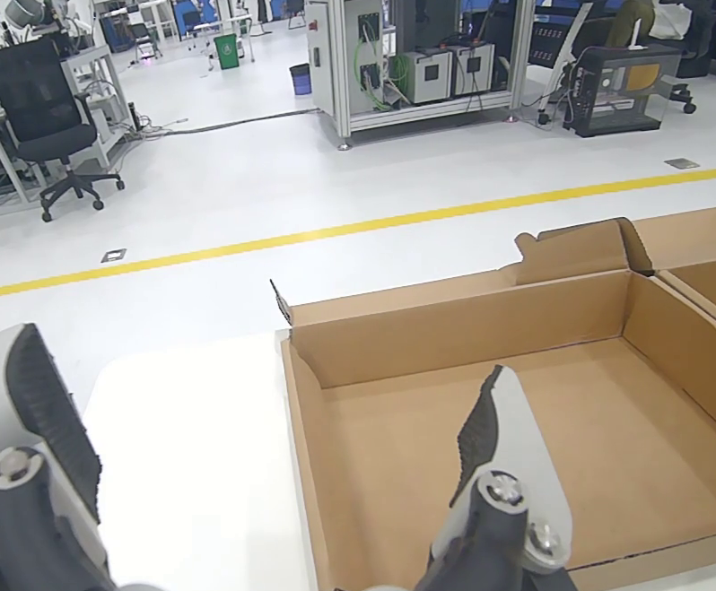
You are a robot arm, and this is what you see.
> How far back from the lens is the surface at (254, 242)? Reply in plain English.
2.1 m or so.
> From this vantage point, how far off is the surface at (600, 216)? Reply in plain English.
Looks like 2.2 m.
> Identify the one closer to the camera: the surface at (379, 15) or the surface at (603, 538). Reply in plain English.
The surface at (603, 538) is closer.
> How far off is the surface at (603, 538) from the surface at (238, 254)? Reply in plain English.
Around 1.9 m, point to point.
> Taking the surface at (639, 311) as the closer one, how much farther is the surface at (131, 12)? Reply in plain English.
Estimated 5.0 m.
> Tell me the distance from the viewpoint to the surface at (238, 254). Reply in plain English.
2.0 m, roughly.
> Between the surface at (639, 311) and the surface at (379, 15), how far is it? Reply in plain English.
approx 3.0 m
